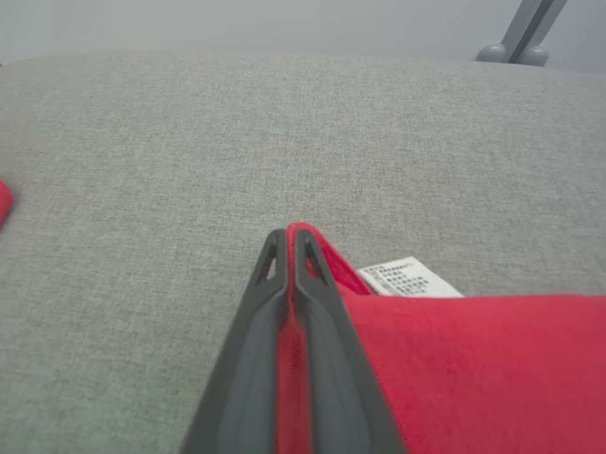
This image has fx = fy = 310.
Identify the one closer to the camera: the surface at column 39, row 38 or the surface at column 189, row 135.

The surface at column 189, row 135

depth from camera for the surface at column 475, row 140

~176 mm

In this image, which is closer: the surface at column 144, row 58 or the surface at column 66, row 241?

The surface at column 66, row 241

